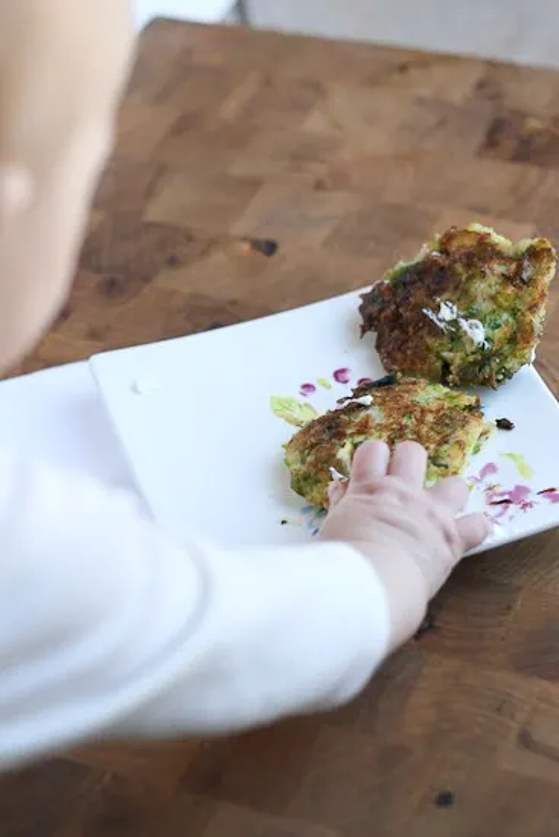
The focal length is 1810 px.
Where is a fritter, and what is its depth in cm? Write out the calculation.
Pixel: (389, 425)
Endpoints: (285, 457), (480, 410)
Size in pixels = √((480 - 285)² + (457 - 410)²) = 201 px
Real size ≈ 8.0 cm
Distance from the camera = focal length × real size / size in pixels = 1810 × 8.0 / 201 = 72.0 cm
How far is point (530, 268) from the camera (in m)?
0.77
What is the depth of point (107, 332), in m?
0.83
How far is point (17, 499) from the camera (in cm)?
60.7
